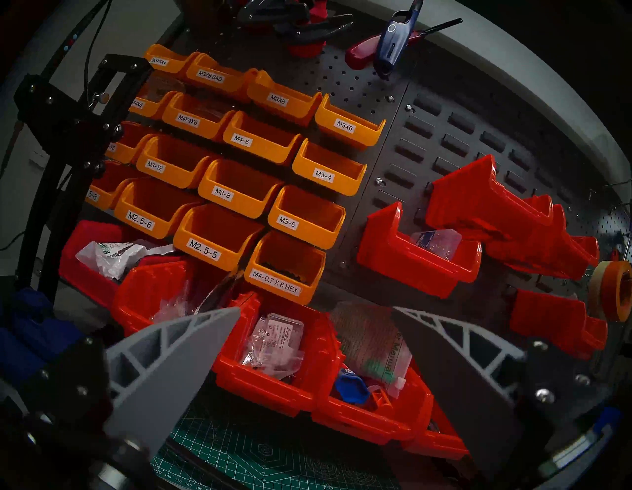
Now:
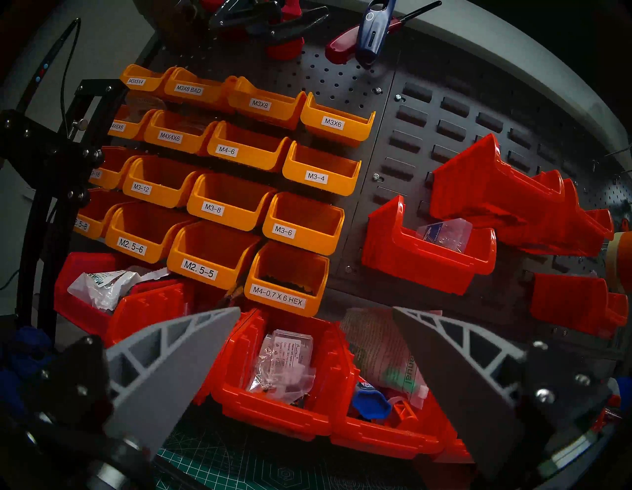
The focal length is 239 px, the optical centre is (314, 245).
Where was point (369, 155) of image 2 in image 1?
[375, 160]
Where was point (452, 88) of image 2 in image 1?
[461, 104]
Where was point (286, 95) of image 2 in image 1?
[303, 93]
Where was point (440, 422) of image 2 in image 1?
[412, 412]
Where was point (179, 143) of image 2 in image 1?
[196, 127]
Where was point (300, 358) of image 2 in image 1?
[289, 342]
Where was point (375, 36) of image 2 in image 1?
[394, 48]
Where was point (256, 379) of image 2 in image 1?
[248, 356]
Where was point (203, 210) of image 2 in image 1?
[213, 194]
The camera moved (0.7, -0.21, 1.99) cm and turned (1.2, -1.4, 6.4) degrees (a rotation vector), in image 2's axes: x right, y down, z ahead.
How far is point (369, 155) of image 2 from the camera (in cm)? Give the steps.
Same point in image 1: (375, 160)
Lens distortion: small
Without the rotation = (375, 160) rotated by (-1.2, 1.4, -6.4) degrees = (371, 159)
Shift in y = 159 - 155 = 4 px, too small to triangulate
Estimated depth ≈ 37.6 cm
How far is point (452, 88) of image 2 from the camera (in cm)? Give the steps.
Same point in image 1: (461, 104)
Lens distortion: too large to triangulate
Estimated depth ≈ 38.5 cm
